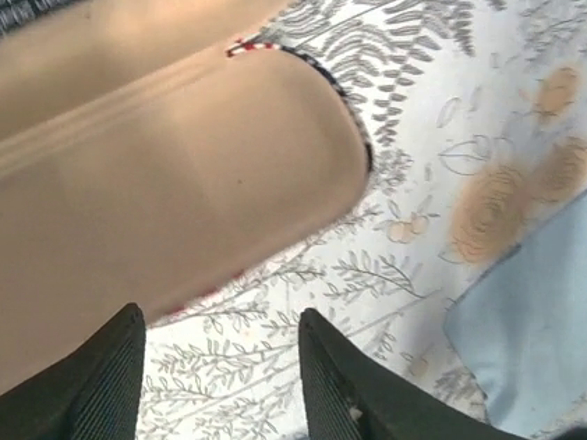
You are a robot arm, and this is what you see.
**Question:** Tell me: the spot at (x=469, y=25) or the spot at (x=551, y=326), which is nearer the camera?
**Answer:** The spot at (x=469, y=25) is closer.

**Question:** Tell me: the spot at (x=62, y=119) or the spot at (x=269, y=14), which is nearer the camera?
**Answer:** The spot at (x=62, y=119) is closer.

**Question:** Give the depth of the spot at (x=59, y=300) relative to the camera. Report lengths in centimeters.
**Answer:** Somewhere near 17.2 centimeters.

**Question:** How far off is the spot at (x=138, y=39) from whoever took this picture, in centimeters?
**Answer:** That's 16.1 centimeters.

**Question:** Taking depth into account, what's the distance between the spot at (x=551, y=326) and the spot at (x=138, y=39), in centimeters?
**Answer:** The distance is about 25.7 centimeters.

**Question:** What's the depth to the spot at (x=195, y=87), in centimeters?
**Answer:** Maybe 18.0 centimeters.

